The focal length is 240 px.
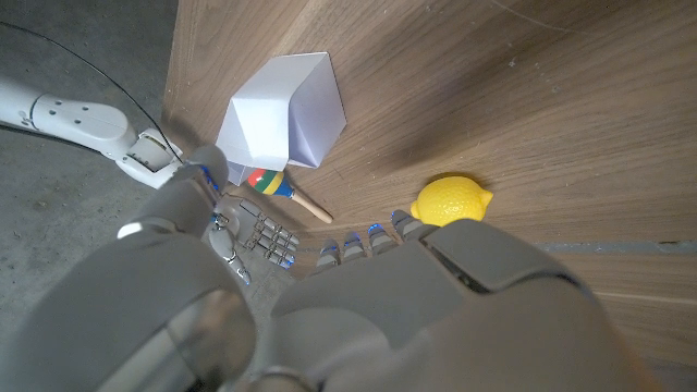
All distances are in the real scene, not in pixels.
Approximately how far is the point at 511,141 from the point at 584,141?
4.9cm

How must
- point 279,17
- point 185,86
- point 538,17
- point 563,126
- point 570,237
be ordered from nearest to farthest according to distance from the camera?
point 538,17 → point 563,126 → point 279,17 → point 570,237 → point 185,86

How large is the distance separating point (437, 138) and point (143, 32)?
114.0 cm

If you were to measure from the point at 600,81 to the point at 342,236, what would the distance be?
452mm

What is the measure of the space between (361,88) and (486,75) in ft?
0.378

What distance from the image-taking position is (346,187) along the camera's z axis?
403 mm

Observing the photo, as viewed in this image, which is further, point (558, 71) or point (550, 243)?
point (550, 243)

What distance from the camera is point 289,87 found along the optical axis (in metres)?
0.217

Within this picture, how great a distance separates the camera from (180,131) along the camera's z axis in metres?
0.542

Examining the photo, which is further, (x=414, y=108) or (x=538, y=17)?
(x=414, y=108)

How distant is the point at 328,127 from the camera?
264 millimetres

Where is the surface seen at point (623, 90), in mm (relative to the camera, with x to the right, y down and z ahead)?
(192, -70, 167)

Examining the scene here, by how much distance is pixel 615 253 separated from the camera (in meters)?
0.261

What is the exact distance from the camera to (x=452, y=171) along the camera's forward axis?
282mm

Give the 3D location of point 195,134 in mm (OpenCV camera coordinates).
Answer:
(-314, -131, 518)

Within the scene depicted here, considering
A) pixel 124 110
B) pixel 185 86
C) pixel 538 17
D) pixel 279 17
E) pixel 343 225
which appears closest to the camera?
pixel 538 17

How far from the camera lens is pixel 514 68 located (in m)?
0.185

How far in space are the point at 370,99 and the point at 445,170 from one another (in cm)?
11.5

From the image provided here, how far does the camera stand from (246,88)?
9.33 inches

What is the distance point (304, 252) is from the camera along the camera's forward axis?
766 millimetres

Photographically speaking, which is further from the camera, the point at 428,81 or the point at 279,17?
the point at 279,17

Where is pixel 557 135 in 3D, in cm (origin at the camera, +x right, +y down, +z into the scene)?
(18.0, -5.1, 20.5)

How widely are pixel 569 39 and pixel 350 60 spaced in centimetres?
16.6
